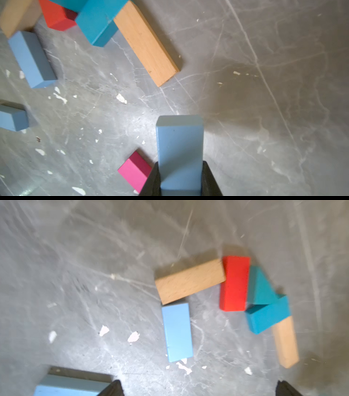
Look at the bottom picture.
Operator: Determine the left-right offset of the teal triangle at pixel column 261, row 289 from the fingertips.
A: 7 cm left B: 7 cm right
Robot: B
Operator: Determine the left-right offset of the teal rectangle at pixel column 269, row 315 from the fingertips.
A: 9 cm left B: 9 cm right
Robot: B
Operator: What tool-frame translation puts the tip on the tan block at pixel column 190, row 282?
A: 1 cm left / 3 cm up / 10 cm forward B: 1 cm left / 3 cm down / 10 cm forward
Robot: A
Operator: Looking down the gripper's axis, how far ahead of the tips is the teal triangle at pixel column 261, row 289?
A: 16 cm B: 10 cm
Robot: B
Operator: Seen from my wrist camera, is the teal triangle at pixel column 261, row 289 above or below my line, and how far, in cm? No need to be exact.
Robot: 2 cm up
